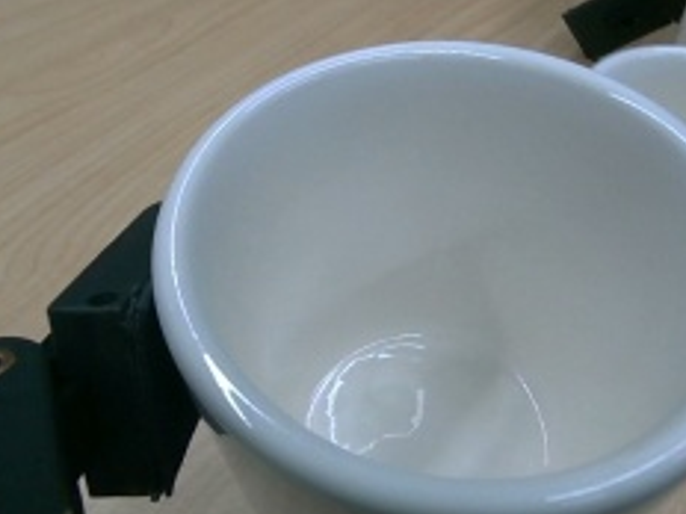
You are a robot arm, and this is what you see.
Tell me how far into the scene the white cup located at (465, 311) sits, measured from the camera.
Approximately 4.1 inches.
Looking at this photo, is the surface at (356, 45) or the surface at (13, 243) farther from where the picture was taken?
The surface at (356, 45).
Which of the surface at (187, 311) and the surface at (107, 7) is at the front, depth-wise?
The surface at (187, 311).
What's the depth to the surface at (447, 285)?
Approximately 4.0 inches.
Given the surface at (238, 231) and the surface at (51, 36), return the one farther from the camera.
The surface at (51, 36).
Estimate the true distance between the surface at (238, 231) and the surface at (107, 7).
Approximately 10.7 inches.
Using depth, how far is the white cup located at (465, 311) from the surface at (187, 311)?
Approximately 2.1 inches.
